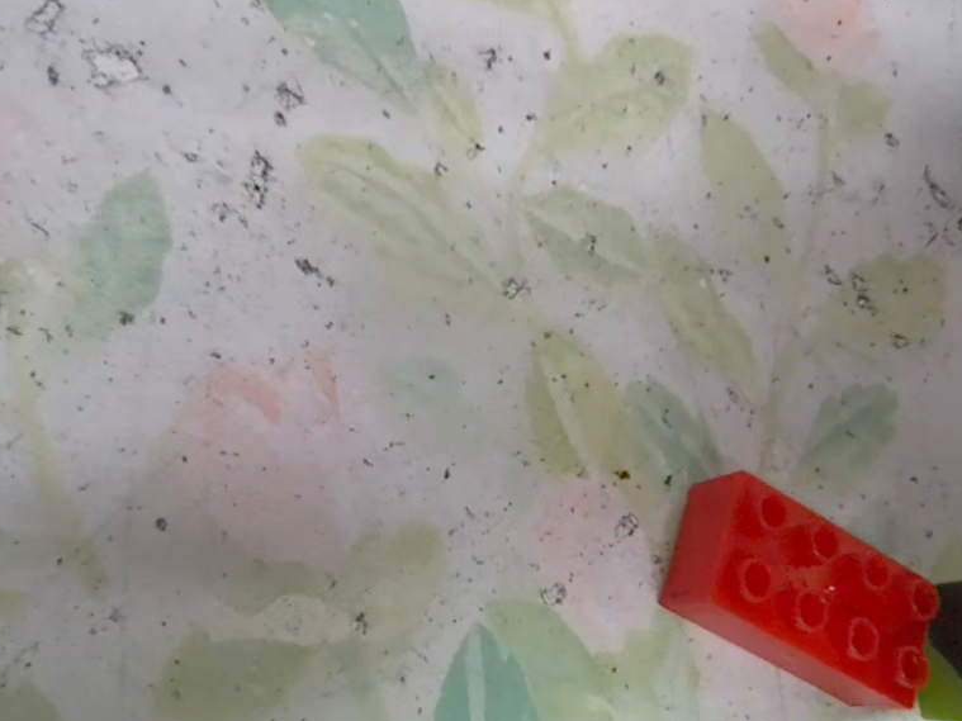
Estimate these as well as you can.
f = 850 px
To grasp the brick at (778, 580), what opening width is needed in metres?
0.034 metres.
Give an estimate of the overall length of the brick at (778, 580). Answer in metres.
0.066 metres.
